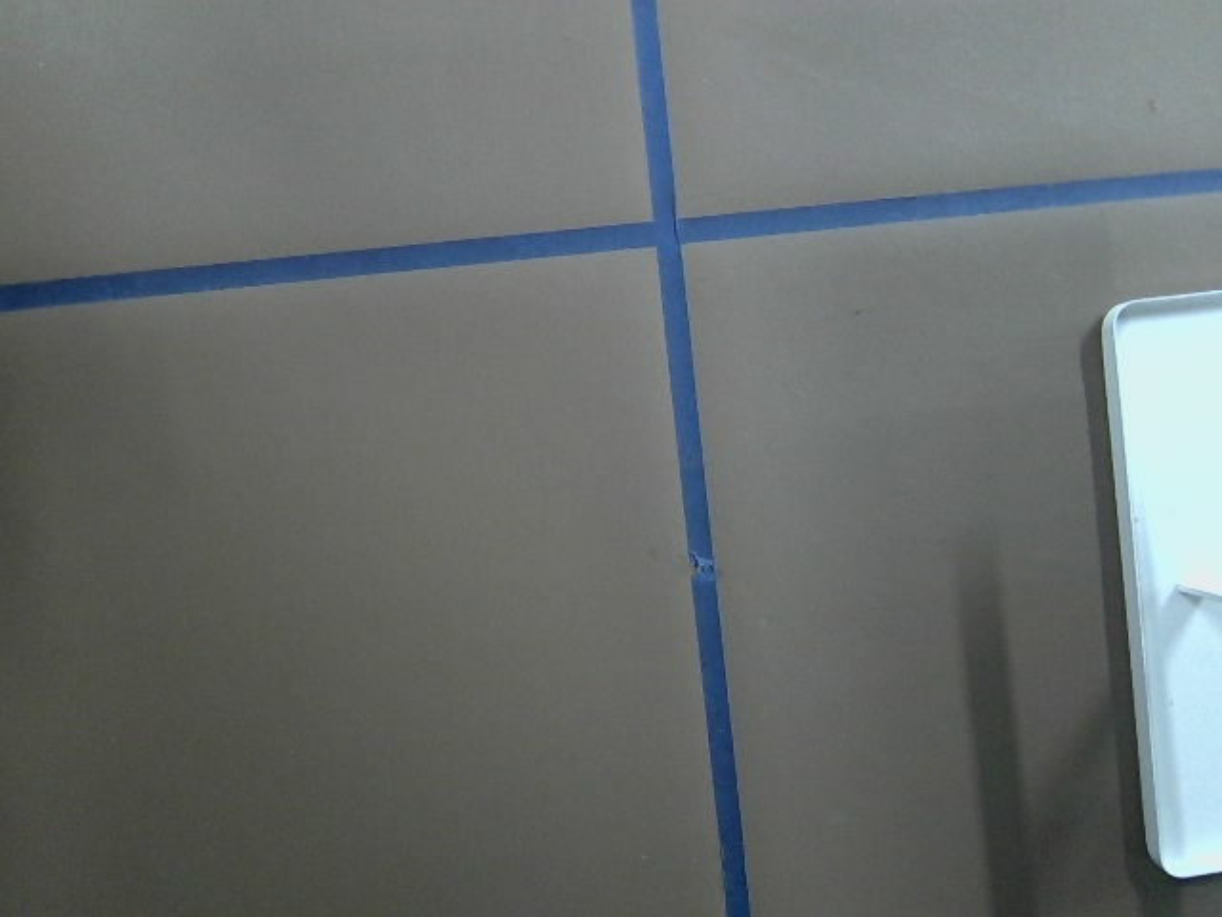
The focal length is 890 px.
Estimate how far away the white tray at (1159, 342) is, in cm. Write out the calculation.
Real span ≈ 23.6 cm
Edges: (1162, 298), (1162, 864)
Apparent span = 864 - 298 = 566 px
Distance from the camera = focal length × real span / apparent span = 890 × 23.6 / 566 = 37.1 cm
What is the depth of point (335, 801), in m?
0.354
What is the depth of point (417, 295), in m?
0.349
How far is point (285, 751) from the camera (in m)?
0.352
